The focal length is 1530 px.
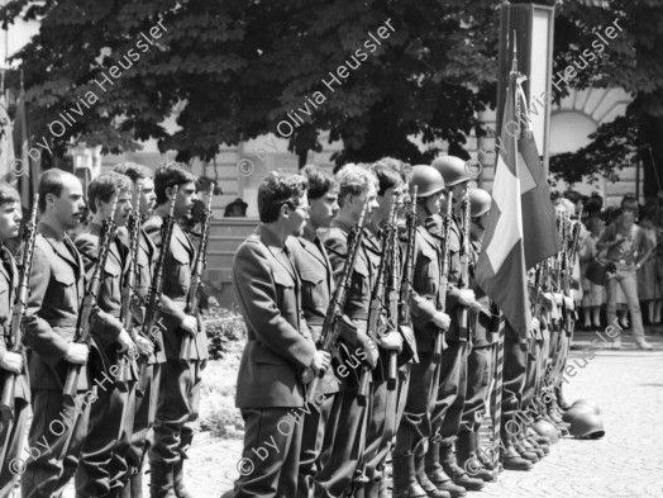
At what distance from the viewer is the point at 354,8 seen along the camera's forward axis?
21691mm

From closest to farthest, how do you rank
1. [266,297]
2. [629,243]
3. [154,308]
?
[266,297]
[154,308]
[629,243]

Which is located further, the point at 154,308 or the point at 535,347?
the point at 535,347

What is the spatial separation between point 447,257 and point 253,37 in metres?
13.9

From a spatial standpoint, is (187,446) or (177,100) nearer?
(187,446)

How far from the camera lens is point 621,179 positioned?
108 feet

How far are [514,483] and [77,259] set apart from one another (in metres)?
4.08

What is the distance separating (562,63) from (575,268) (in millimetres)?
9784

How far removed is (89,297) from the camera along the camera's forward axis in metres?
7.29

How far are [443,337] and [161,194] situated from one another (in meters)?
1.89

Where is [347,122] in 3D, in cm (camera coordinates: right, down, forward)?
(23, -183, 2211)

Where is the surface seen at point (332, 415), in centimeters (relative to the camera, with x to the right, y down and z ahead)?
(0, 86, 796)

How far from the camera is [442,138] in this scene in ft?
81.2

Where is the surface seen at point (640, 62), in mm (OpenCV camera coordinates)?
(4673, -2810, 23153)

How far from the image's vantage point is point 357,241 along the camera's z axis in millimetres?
7759

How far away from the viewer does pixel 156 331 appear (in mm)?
8585

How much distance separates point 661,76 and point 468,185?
13.6 meters

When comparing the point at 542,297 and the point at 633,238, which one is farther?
the point at 633,238

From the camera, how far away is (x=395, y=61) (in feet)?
73.4

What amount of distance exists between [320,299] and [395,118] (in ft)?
50.5

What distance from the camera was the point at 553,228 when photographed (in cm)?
1115

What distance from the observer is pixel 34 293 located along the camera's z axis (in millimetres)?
7031

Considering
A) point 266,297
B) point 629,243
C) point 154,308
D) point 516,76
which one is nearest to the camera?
point 266,297
